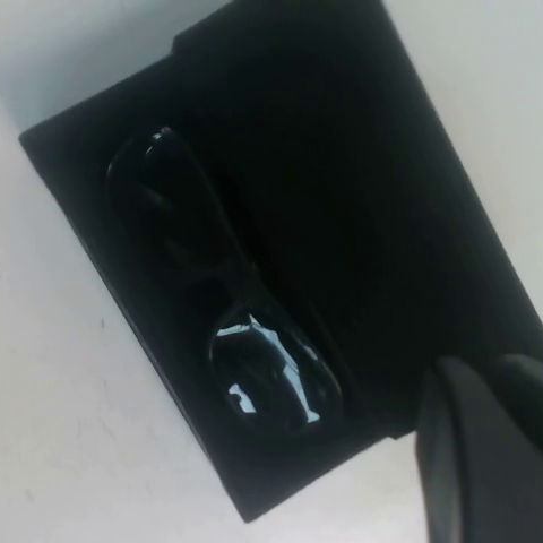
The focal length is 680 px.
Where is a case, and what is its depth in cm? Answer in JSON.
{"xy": [353, 192], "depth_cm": 24.9}
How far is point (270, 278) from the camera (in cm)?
25.8
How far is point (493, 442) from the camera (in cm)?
8.3
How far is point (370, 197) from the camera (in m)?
0.25
